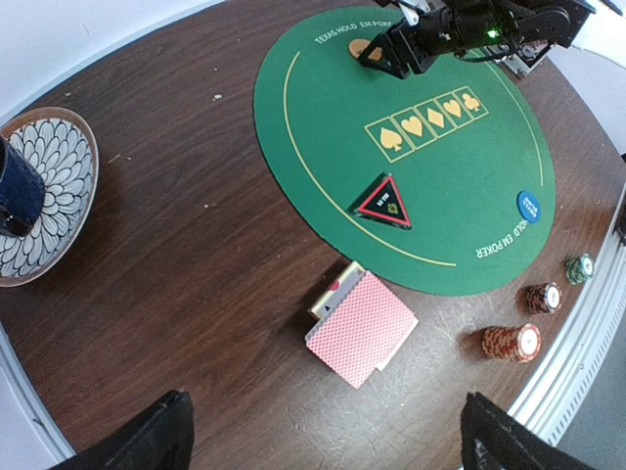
pixel <357, 152> depth estimate: 37.1 centimeters
closer to camera (pixel <271, 113> vs pixel <551, 38>): pixel <551, 38>
nearer to lens (pixel <491, 309> / pixel <510, 343>): pixel <510, 343>
depth reading for pixel <458, 250>: 36.8 centimeters
